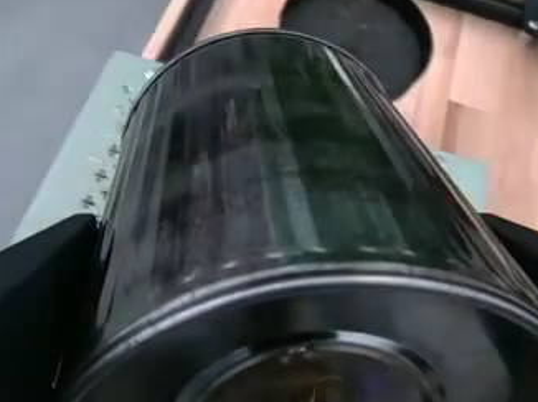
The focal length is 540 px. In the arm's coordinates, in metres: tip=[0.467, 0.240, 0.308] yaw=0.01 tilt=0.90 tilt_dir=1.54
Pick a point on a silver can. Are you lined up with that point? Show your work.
Silver can: pixel (283, 228)
Spot straight below the gripper: (288, 242)
Error right in the image ≈ -0.006 m
Error up in the image ≈ -0.012 m (measured parallel to the ground, though from here the point appears above the landing spot)
Image right, in the arm's axes = (cos(yaw), sin(yaw)) = (cos(0.01), sin(0.01)) = (1.000, 0.010)
Image up, in the arm's axes = (-sin(yaw), cos(yaw)) = (-0.010, 1.000)
Move = error right · image right + error up · image up = -0.006 · (1.000, 0.010) + (-0.012) · (-0.010, 1.000) = (-0.006, -0.012) m
New position = tip + move = (0.467, 0.240) + (-0.006, -0.012) = (0.461, 0.228) m
Distance to move = √((-0.006)² + (-0.012)²) = 0.013 m
Lined up (within 0.02 m)? 0.013 < 0.02, so yes
